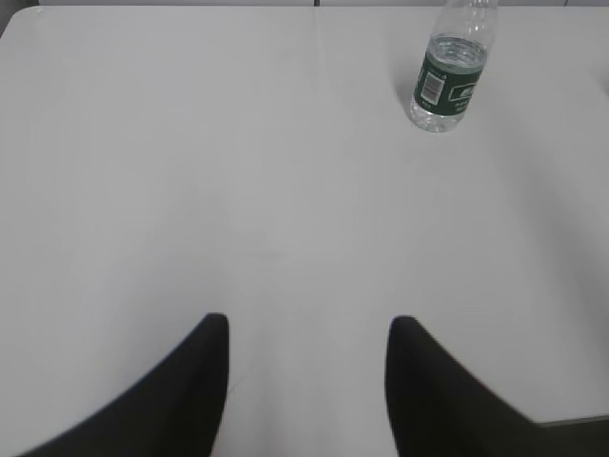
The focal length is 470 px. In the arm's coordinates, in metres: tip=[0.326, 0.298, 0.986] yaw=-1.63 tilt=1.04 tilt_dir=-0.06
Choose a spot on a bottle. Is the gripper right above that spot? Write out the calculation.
Bottle: pixel (460, 45)
Where the gripper would land: below the picture
Error right in the picture ≈ 0.140 m
Error up in the picture ≈ 0.353 m
Picture right, in the arm's axes = (cos(yaw), sin(yaw)) = (cos(-1.63), sin(-1.63)) = (-0.059, -0.998)
Picture up, in the arm's axes = (-sin(yaw), cos(yaw)) = (0.998, -0.059)
Move = error right · picture right + error up · picture up = 0.140 · (-0.059, -0.998) + 0.353 · (0.998, -0.059) = (0.344, -0.161) m
New position = tip + move = (0.326, 0.298) + (0.344, -0.161) = (0.670, 0.137) m
Length of the move = √(0.344² + (-0.161)²) = 0.380 m
Lined up (within 0.02 m)? 0.380 ≥ 0.02, so no
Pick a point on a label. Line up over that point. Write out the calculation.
Label: pixel (442, 92)
Where the gripper would land: below the picture
Error right in the picture ≈ 0.132 m
Error up in the picture ≈ 0.338 m
Picture right, in the arm's axes = (cos(yaw), sin(yaw)) = (cos(-1.63), sin(-1.63)) = (-0.059, -0.998)
Picture up, in the arm's axes = (-sin(yaw), cos(yaw)) = (0.998, -0.059)
Move = error right · picture right + error up · picture up = 0.132 · (-0.059, -0.998) + 0.338 · (0.998, -0.059) = (0.330, -0.152) m
New position = tip + move = (0.326, 0.298) + (0.330, -0.152) = (0.656, 0.146) m
Length of the move = √(0.330² + (-0.152)²) = 0.363 m
Lined up already (within 0.02 m)? 0.363 ≥ 0.02, so no
